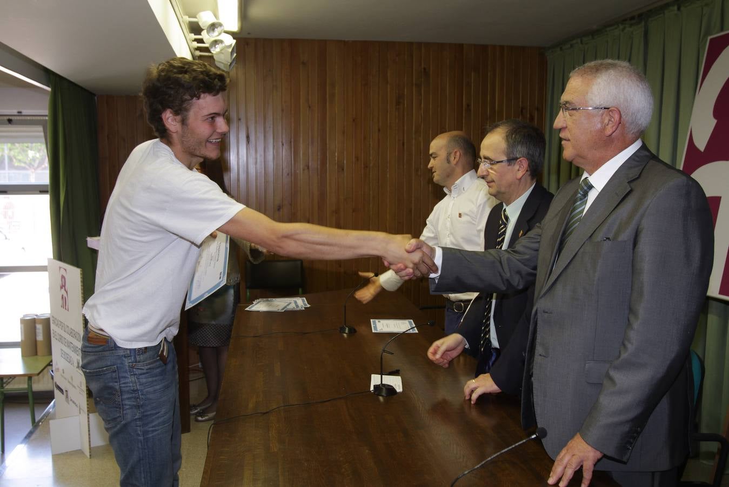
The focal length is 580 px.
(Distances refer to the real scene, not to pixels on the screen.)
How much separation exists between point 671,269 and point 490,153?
1411mm

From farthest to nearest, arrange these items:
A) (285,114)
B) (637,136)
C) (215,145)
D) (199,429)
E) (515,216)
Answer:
(285,114), (199,429), (515,216), (215,145), (637,136)

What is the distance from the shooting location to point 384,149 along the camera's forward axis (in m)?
5.40

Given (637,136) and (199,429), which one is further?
(199,429)

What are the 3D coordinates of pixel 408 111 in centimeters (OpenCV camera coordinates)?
(41, -123, 539)

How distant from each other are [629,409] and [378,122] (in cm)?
435

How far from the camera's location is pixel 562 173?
5172mm

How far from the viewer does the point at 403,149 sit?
541cm

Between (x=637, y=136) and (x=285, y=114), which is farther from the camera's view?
(x=285, y=114)

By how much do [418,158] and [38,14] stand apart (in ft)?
11.3

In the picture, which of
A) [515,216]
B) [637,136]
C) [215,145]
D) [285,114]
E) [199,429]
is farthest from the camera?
[285,114]

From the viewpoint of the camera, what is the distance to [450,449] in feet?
4.90

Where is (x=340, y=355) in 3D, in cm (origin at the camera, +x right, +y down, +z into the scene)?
(-10, 47, 240)

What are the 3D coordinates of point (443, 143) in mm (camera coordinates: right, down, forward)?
(519, -651, 3758)

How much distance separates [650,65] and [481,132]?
1632 millimetres

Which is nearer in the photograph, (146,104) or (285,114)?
(146,104)

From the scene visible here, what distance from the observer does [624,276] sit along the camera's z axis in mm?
1404

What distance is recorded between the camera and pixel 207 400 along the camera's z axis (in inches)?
168

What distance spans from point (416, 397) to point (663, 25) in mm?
3564

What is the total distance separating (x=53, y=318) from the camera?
12.1 feet

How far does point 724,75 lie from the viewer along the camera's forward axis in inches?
139

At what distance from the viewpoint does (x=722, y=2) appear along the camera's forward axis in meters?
3.58

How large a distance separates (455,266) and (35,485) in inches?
114
